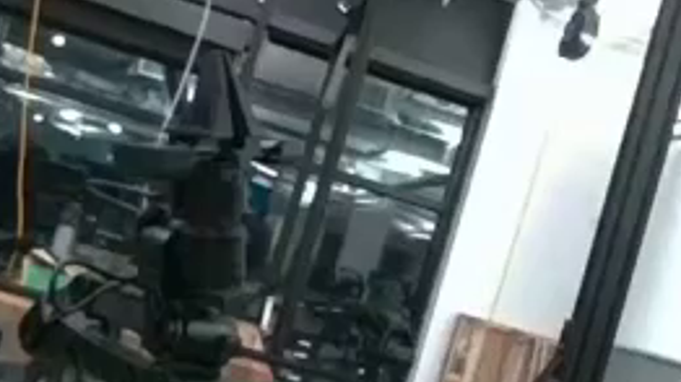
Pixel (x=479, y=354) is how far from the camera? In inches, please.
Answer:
197.1 in
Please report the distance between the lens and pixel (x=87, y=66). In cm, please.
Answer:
479.6 cm
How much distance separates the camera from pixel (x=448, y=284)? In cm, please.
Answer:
502.5 cm
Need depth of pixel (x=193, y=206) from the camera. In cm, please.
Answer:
73.5 cm
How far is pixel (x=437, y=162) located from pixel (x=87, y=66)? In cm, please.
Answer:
208.6 cm
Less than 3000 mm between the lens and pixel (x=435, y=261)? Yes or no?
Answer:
no
